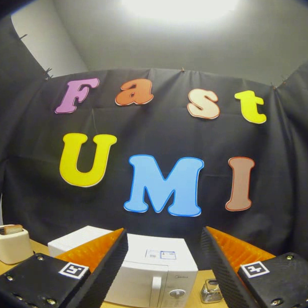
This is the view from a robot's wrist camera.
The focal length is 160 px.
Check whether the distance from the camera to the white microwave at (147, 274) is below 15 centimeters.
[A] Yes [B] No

[B] No

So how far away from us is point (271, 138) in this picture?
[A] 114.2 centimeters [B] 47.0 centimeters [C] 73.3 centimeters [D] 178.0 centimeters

[C] 73.3 centimeters

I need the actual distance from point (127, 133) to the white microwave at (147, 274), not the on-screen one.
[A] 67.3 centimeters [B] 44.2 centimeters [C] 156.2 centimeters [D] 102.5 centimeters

[A] 67.3 centimeters

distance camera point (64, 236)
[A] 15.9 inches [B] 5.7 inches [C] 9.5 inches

[A] 15.9 inches

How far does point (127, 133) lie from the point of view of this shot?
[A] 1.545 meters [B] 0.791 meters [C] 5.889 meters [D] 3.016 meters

[B] 0.791 meters

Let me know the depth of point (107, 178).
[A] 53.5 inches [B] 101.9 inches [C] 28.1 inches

[C] 28.1 inches

